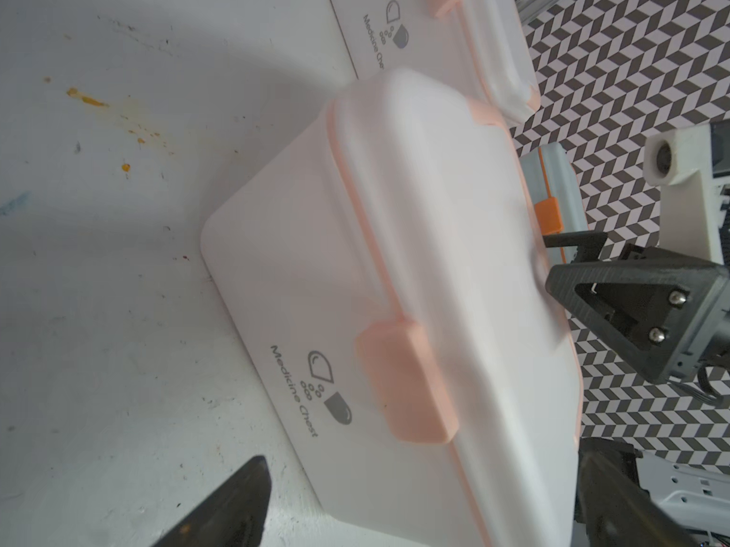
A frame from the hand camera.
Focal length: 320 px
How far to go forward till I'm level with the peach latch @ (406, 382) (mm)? 32
